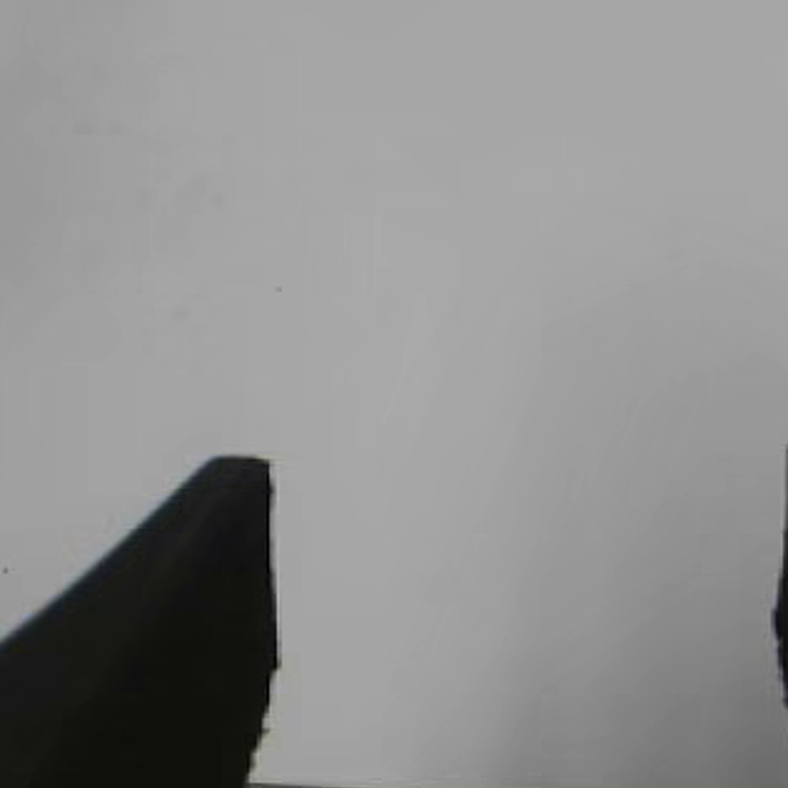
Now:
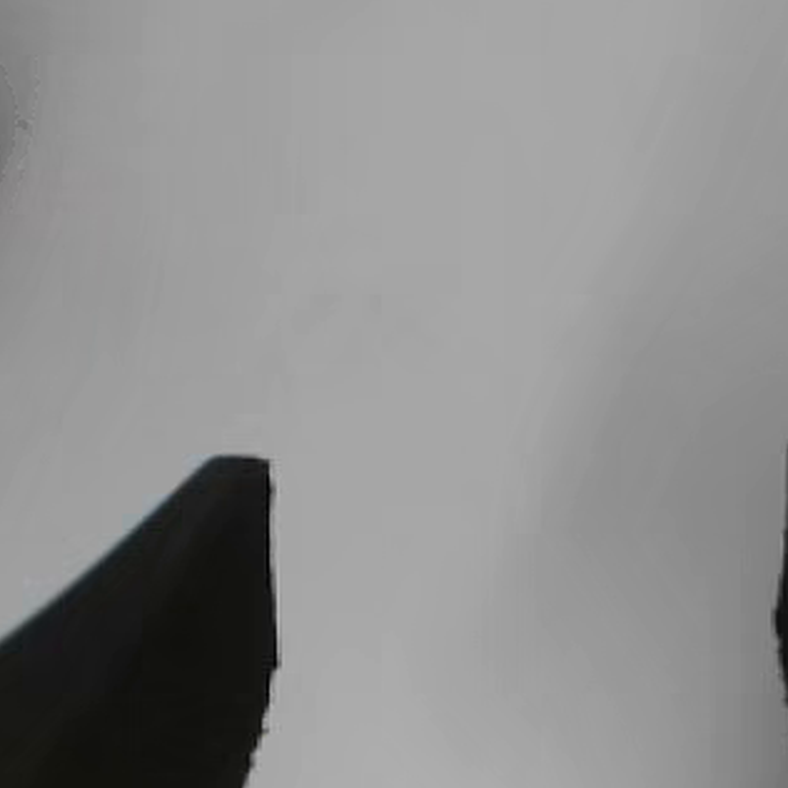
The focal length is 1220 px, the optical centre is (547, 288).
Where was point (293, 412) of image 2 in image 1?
[115, 272]
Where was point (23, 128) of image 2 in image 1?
out of view
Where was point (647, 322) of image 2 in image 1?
[434, 144]
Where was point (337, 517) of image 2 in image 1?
[172, 344]
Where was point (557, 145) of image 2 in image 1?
[327, 39]
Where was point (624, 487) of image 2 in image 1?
[442, 265]
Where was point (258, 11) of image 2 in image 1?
out of view
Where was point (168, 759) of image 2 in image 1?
on the gripper
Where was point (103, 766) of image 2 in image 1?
on the gripper
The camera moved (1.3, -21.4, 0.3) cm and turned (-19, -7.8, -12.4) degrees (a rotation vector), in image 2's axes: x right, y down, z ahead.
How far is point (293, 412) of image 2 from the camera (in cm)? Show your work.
In image 1: (115, 272)
Lens distortion: small
Without the rotation = (115, 272) rotated by (19, 7.8, 12.4) degrees = (329, -219)
Disparity in y = -219 - 412 = -631 px
Pixels from centre = -219 - 288 = -507 px
Depth = (focal length × move down - pixels from centre × move ahead) / disparity = (1220 × (-21.4) - (-507) × 0.3) / (-631) = (-26108 - (-152.1)) / (-631) = -25955.9 / (-631) = 41.1 cm
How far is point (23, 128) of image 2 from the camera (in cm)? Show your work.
In image 1: out of view, so can't triangulate
Estimated depth ≈ 44.2 cm
